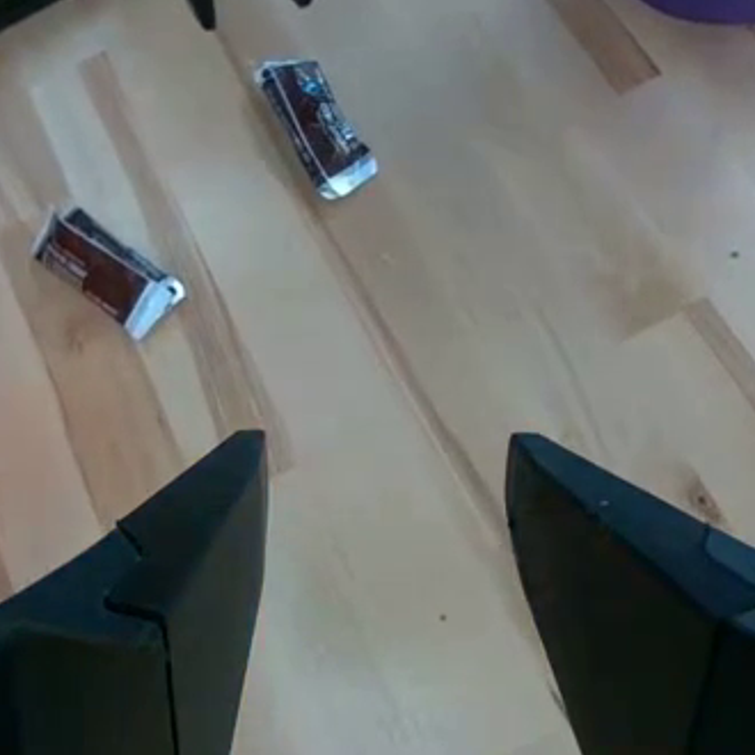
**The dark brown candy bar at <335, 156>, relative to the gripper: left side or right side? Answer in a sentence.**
Measured against the claw, the dark brown candy bar at <335, 156> lies left.

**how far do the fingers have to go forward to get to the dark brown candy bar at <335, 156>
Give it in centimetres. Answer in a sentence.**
Along where the gripper points, the separation between its tips and the dark brown candy bar at <335, 156> is 24.4 cm.

